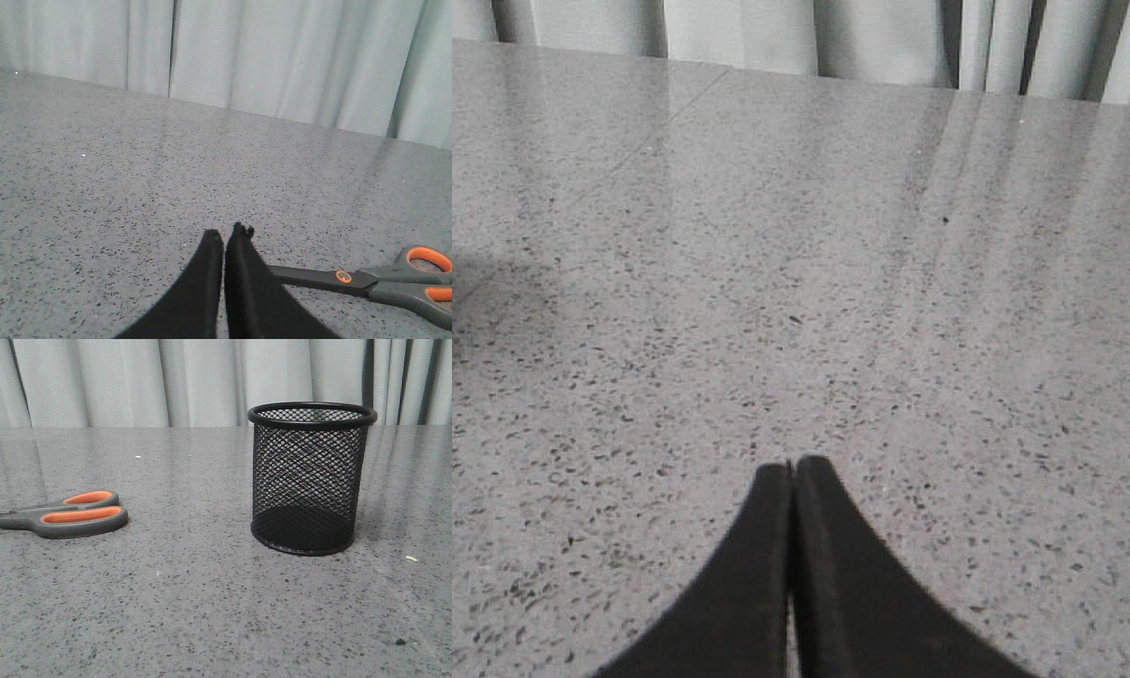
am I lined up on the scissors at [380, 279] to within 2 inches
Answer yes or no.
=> No
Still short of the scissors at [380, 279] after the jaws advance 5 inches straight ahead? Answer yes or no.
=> No
